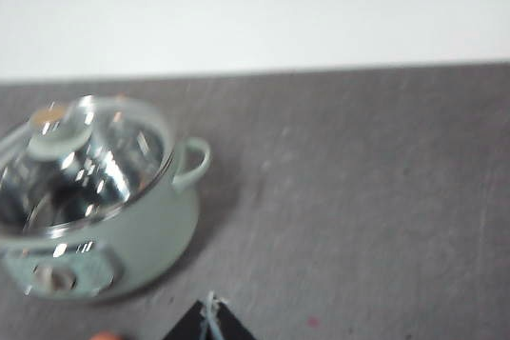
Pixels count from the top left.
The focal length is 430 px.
(1) In this image, how far are the gripper's fingertips from the pot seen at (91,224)?
A) 6.9 cm B) 3.4 cm C) 14.3 cm D) 29.5 cm
Solution: D
